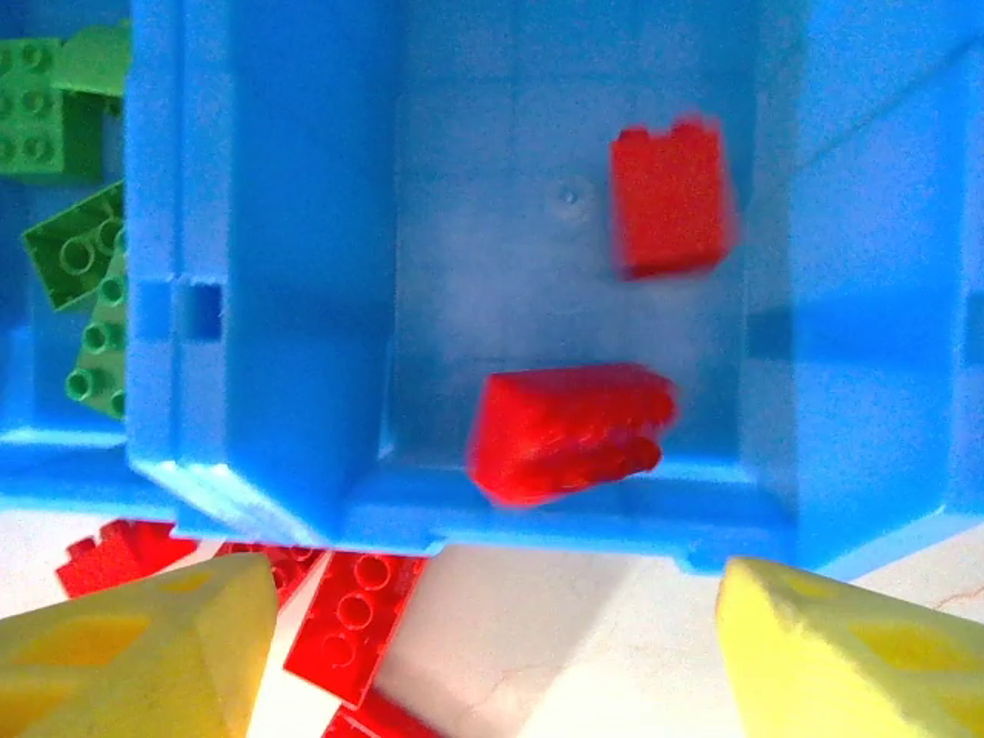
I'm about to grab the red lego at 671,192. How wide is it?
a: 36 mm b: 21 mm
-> a
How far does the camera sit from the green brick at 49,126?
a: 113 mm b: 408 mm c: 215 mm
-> c
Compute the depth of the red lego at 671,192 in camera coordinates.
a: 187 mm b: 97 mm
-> a
